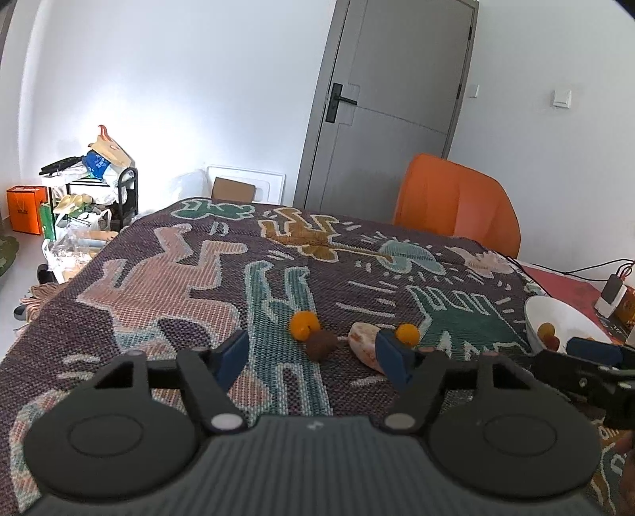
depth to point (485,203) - 82 cm
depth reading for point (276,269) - 33 cm
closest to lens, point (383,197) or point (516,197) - point (516,197)
